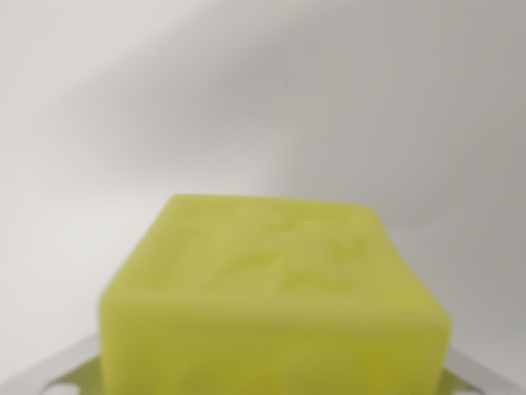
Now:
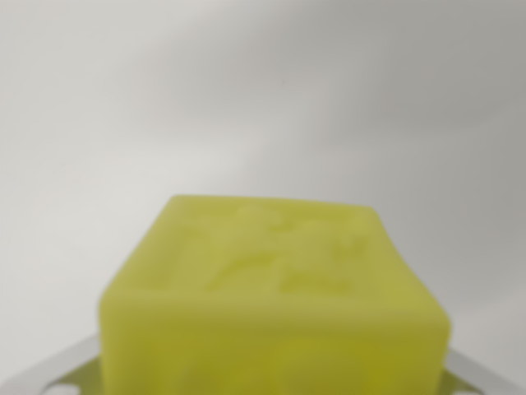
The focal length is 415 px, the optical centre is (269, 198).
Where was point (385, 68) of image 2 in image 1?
[433, 67]
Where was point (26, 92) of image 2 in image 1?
out of view
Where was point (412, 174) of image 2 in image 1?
[466, 212]
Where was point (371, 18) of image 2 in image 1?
out of view
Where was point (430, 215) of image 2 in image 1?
[487, 267]
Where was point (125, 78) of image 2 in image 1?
[60, 81]
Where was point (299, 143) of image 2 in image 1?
[309, 171]
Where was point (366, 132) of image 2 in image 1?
[404, 157]
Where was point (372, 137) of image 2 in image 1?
[411, 162]
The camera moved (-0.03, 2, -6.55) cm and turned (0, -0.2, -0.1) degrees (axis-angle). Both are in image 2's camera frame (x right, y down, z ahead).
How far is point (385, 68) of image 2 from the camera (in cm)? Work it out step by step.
Match in image 1: (433, 67)
Lens distortion: small
Without the rotation = (433, 67) rotated by (0, 0.2, 0.1) degrees = (435, 67)
Disparity in x = 435 - 385 = 50 px
Pixels from centre = 435 - 269 = 166 px
Depth = (focal length * move right - pixels from centre * move ahead) / disparity = (415 * (-0.03) - 166 * (-6.55)) / 50 = (-12.45 - (-1087.3)) / 50 = 1074.85 / 50 = 21.5 cm
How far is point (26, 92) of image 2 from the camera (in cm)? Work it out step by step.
Match in image 1: out of view, so can't triangulate
Estimated depth ~ 22.2 cm
